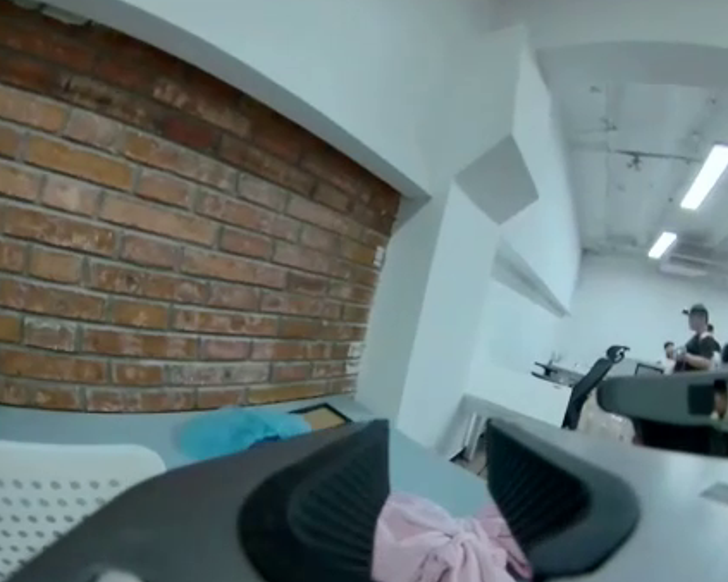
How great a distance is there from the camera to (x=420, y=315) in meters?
0.71

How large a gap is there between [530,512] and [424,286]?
2.225 ft

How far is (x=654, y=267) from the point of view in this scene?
9.448ft

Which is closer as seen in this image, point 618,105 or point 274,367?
point 274,367

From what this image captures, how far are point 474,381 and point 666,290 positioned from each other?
5066 millimetres

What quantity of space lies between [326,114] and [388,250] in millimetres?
463

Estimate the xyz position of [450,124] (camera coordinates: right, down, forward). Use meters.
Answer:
(0.250, -0.538, 0.715)

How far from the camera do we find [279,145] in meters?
0.57

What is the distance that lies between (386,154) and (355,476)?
0.66m

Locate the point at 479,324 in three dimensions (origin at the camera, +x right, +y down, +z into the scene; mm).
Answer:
(461, 138, 968)

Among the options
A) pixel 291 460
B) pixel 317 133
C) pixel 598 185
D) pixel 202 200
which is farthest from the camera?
pixel 598 185

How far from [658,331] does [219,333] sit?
5806 millimetres

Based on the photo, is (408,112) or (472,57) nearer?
(408,112)

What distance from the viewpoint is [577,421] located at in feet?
4.93

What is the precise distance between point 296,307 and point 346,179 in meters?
0.37

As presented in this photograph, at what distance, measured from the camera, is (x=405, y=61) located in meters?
0.56

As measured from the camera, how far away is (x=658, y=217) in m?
2.14

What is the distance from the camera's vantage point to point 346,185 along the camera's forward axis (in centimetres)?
70.5

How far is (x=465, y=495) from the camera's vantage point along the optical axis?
1.322 ft

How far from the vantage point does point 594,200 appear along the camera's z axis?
8.641ft

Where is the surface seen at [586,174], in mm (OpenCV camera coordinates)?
(2607, -1474, 2244)

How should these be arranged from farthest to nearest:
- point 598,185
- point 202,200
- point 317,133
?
point 598,185, point 317,133, point 202,200
